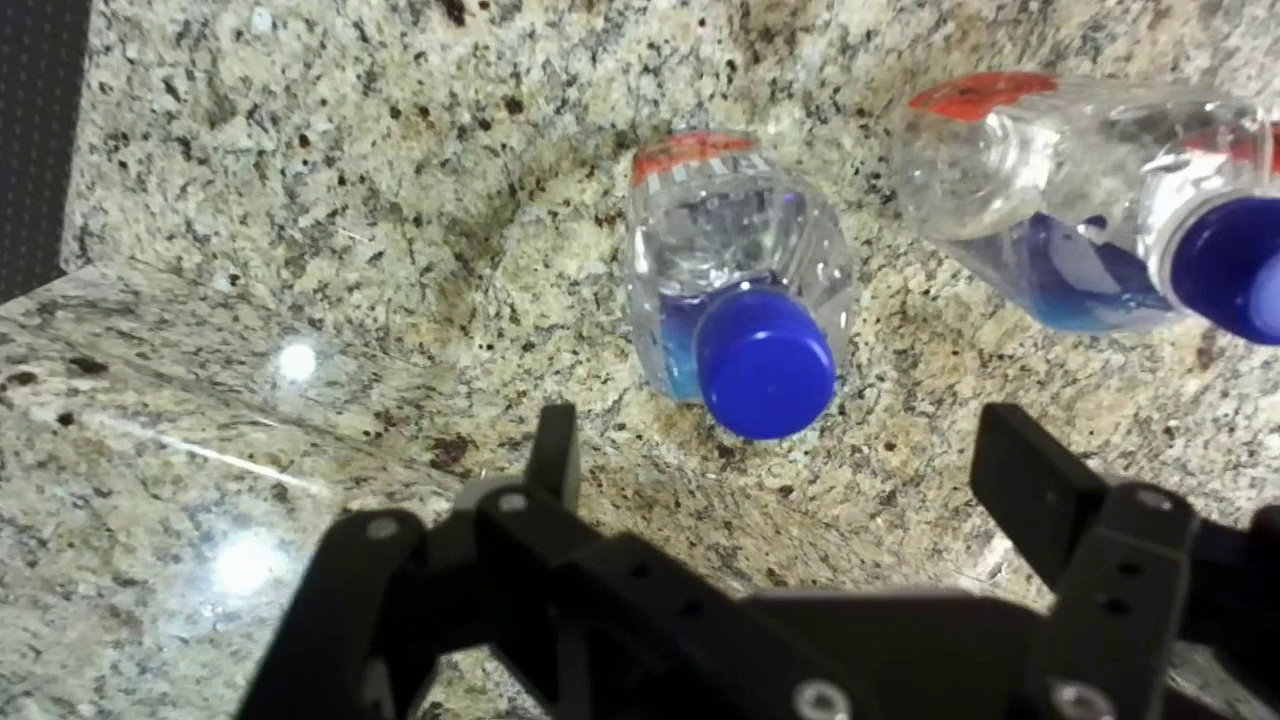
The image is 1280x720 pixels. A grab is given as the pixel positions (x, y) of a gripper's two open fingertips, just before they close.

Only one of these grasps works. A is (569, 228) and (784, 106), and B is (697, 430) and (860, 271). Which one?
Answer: B

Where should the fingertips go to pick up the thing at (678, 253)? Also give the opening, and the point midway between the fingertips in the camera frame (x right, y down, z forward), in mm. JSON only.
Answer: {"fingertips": [[625, 367], [865, 265]], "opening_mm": 69, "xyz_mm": [26, -12, 196]}

